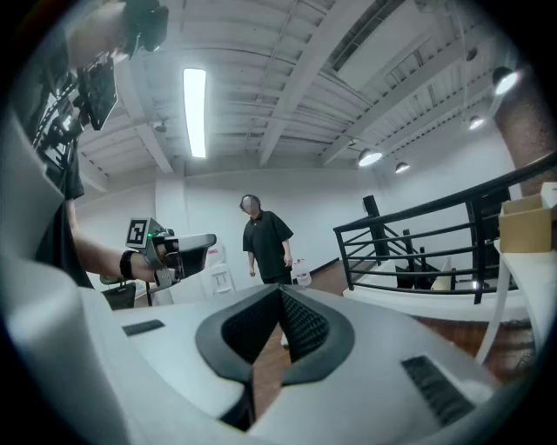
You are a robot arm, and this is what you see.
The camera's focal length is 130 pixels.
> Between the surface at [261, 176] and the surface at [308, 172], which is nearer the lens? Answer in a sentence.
The nearer to the camera, of the surface at [308, 172] and the surface at [261, 176], is the surface at [261, 176].
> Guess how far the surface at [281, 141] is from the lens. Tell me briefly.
The depth at the surface at [281, 141] is 2.59 meters.
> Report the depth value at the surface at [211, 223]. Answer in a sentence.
The distance between the lens and the surface at [211, 223] is 2.24 meters.
